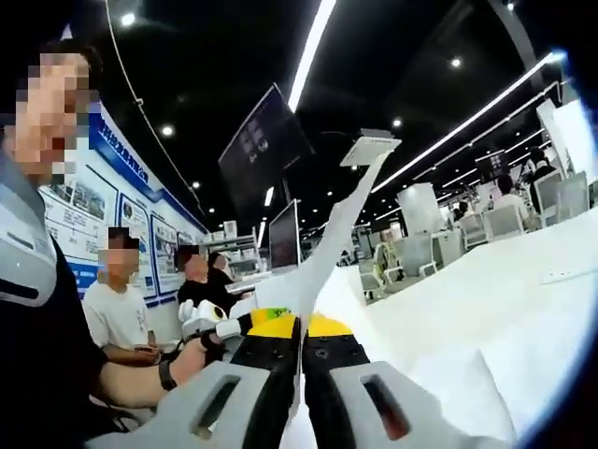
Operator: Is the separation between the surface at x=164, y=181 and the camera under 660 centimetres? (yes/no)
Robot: yes
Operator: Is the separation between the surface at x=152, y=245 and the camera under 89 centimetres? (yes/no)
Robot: no
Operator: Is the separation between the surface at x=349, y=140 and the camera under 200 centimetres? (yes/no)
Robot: no
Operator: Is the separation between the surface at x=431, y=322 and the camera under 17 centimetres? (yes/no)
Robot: no
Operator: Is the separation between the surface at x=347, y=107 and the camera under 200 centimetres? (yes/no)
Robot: no
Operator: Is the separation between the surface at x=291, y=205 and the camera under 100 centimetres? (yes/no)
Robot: yes
